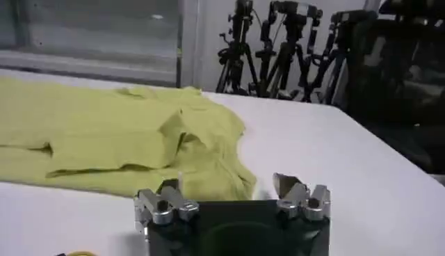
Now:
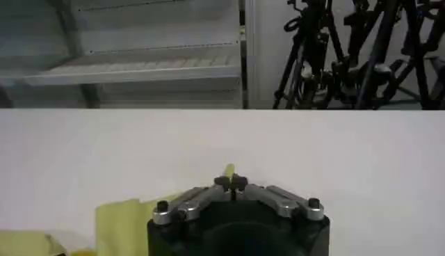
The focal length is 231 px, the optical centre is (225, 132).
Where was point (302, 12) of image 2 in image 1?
[229, 44]
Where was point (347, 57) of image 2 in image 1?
[259, 81]
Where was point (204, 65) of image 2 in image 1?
[147, 69]
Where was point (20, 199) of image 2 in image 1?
[7, 104]
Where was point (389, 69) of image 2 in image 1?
[289, 95]
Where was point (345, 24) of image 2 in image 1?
[256, 56]
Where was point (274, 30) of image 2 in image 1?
[212, 55]
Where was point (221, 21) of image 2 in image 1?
[168, 40]
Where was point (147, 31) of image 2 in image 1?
[101, 36]
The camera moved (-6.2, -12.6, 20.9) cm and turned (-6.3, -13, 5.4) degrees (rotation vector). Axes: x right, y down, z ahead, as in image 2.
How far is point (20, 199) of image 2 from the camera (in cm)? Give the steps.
In image 1: (7, 104)
Lens distortion: small
Corrected for the turn = (7, 104) rotated by (6.3, 13, -5.4) degrees = (85, 100)
Parallax in y = 100 - 199 = -99 px
Pixels from centre = 100 - 132 = -32 px
Depth = (focal length · move down - pixels from centre · move ahead) / parallax = (231 · (-12.6) - (-32) · 20.9) / (-99) = (-2910.6 - (-668.8)) / (-99) = -2241.8 / (-99) = 22.6 cm
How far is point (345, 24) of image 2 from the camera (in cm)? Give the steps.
In image 1: (256, 56)
Lens distortion: small
Corrected for the turn = (256, 56) rotated by (6.3, 13, -5.4) degrees = (305, 16)
Parallax in x = 305 - 345 = -40 px
Pixels from centre = 305 - 225 = 80 px
Depth = (focal length · move right - pixels from centre · move ahead) / parallax = (231 · (-6.2) - 80 · 20.9) / (-40) = (-1432.2 - 1672) / (-40) = -3104.2 / (-40) = 77.6 cm
